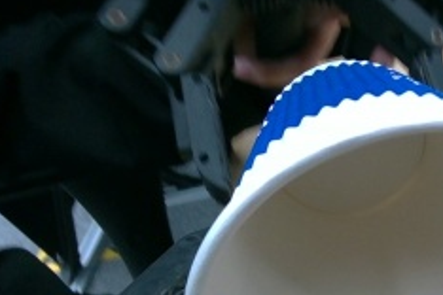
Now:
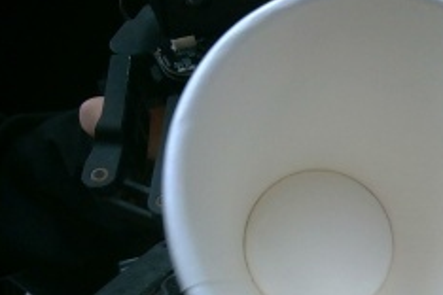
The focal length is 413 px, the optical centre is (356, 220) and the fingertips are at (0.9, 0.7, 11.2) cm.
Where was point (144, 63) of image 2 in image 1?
out of view
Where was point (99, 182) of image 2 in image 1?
[170, 69]
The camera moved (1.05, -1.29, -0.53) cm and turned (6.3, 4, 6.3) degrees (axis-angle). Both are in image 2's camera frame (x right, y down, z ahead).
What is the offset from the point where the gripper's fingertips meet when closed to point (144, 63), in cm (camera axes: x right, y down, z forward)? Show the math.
In image 1: out of view, so can't triangulate
Estimated depth ≈ 15.1 cm
Right of the camera = (x - centre x) * depth / focal length = (144 - 356) * 15.1 / 413 = -7.8 cm
Down from the camera = (y - centre y) * depth / focal length = (63 - 220) * 15.1 / 413 = -5.7 cm
Offset = (right, down, depth) - fingertips = (-7.8, -5.7, 15.1) - (0.9, 0.7, 11.2) = (-8.7, -6.4, 3.9) cm
Is that point where the fingertips would close? no
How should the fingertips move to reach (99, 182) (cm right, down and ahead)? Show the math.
In image 1: (170, 69)
Lens distortion: small
Corrected for the turn = (170, 69) rotated by (-6.3, -4, -6.3) degrees = (127, 137)
Shift in y = 137 - 182 = -45 px
Pixels from centre = 137 - 220 = -83 px
Depth = (focal length * move down - pixels from centre * move ahead) / shift = (413 * (-1.29) - (-83) * (-0.53)) / (-45) = (-532.77 - 43.99) / (-45) = -576.76 / (-45) = 12.8 cm
Right of the camera = (x - centre x) * depth / focal length = (99 - 356) * 12.8 / 413 = -8.0 cm
Down from the camera = (y - centre y) * depth / focal length = (182 - 220) * 12.8 / 413 = -1.2 cm
Offset = (right, down, depth) - fingertips = (-8.0, -1.2, 12.8) - (0.9, 0.7, 11.2) = (-8.9, -1.9, 1.6) cm
Is that point where the fingertips would close? no
